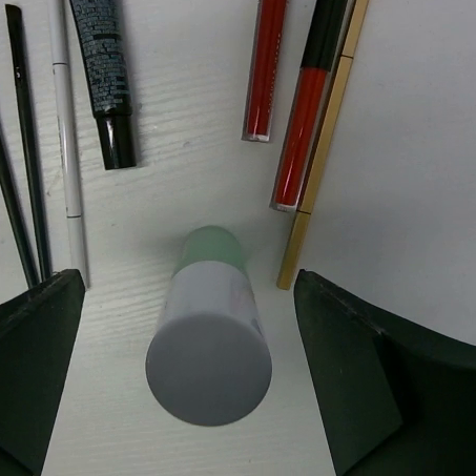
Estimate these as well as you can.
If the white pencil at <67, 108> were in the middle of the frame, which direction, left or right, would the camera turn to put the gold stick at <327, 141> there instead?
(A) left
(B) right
(B)
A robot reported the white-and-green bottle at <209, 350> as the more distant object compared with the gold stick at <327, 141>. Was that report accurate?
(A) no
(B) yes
(A)
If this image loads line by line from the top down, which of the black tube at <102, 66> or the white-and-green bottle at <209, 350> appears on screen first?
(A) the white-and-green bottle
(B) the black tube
(B)
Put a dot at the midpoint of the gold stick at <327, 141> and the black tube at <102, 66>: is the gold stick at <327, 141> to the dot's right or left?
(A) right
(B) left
(A)
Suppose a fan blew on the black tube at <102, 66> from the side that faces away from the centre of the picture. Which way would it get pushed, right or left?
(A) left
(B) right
(B)
